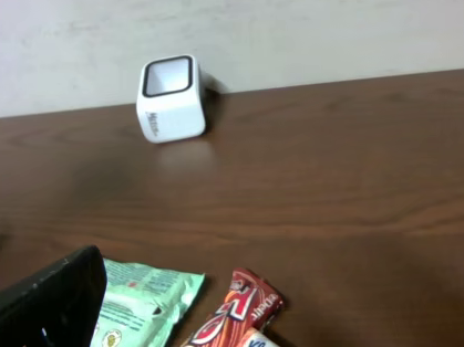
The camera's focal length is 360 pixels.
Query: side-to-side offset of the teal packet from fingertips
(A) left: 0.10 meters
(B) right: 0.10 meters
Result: A
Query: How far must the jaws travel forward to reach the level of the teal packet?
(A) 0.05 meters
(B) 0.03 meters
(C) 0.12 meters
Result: C
